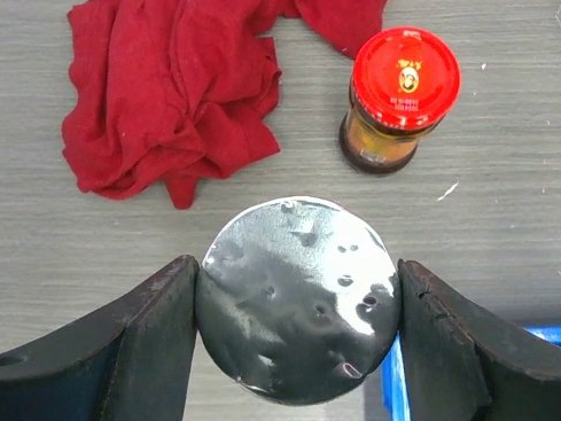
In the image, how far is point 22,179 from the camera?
437 millimetres

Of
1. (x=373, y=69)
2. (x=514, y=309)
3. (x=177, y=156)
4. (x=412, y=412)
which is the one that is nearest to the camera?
(x=412, y=412)

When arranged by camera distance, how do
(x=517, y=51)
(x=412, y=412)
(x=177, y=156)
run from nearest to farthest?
(x=412, y=412)
(x=177, y=156)
(x=517, y=51)

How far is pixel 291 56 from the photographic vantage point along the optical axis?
0.448 m

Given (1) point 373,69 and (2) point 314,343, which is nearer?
(2) point 314,343

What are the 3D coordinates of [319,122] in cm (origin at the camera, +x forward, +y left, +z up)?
(43.6, -3.5, 7.8)

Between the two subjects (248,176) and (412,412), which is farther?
(248,176)

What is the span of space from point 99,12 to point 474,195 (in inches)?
14.44

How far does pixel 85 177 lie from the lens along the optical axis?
0.415 metres

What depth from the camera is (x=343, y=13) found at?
0.432 meters

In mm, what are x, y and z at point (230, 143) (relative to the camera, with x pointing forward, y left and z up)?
(392, 39, 52)

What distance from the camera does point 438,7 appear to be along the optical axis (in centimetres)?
45.1

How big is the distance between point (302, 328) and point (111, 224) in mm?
332

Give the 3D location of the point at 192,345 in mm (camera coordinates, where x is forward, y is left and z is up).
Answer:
(129, 23, -35)

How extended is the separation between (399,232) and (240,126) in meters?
0.159

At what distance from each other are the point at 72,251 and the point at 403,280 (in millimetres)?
363

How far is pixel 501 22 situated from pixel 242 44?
24.4 cm

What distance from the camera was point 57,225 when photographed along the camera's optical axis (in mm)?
428

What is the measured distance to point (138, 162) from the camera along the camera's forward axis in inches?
14.99

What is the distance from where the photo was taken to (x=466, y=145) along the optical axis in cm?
42.7

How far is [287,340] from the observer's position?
0.130 metres

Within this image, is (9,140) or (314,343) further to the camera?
(9,140)
